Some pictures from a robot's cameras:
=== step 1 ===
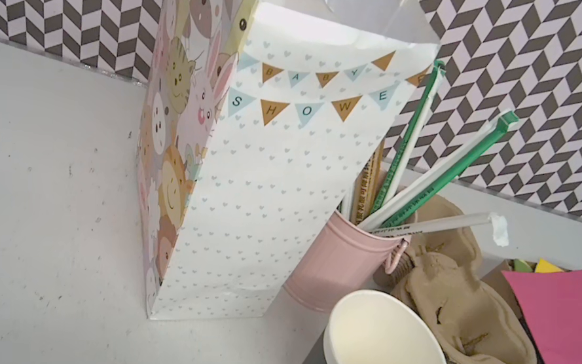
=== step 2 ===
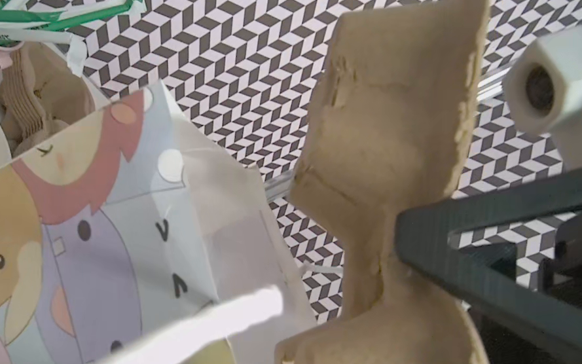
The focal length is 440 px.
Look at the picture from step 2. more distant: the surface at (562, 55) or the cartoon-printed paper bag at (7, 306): The surface at (562, 55).
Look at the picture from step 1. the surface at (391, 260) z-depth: 437 millimetres.
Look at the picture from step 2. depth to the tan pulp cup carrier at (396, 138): 172 millimetres.
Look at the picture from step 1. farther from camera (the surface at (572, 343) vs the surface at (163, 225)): The surface at (572, 343).
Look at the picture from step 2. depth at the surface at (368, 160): 170 millimetres.
